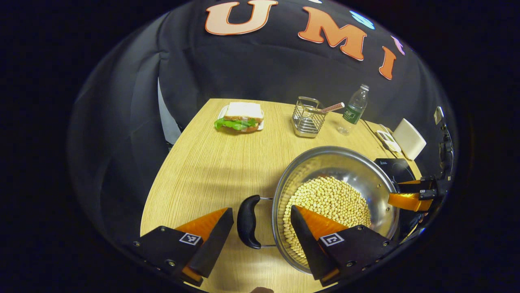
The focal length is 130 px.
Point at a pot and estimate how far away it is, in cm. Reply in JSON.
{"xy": [336, 162], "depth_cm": 23.1}
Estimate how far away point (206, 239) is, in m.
0.067
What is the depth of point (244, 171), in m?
0.251
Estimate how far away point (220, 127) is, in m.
0.346
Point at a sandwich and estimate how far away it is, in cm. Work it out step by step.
Pixel: (242, 118)
Endpoints: (224, 115), (263, 118)
Span in pixels = √((263 − 224)² + (118 − 115)²) = 39 px
Actual span ≈ 10.3 cm
Distance from the camera = focal length × actual span / span in pixels = 130 × 10.3 / 39 = 34.3 cm
